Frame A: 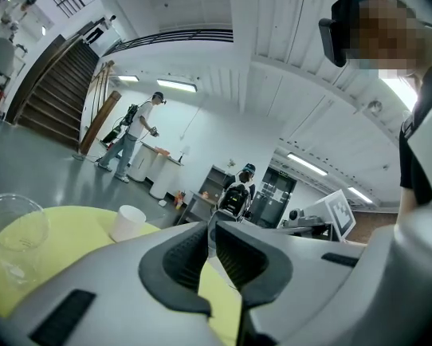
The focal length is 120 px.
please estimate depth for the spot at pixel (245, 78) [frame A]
1.56 meters
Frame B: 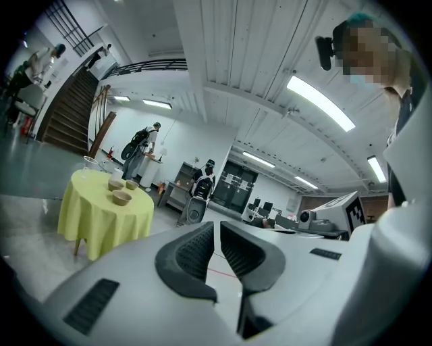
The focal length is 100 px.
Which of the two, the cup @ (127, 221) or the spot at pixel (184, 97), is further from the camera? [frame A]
the spot at pixel (184, 97)
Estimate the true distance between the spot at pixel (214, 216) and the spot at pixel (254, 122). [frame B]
3.24 meters
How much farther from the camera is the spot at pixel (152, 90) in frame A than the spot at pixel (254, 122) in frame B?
0.64 meters
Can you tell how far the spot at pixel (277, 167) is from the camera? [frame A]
3.74 meters
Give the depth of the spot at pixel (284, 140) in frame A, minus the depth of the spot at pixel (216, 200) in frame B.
-1.43 meters
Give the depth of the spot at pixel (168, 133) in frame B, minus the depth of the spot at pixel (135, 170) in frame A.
0.82 meters
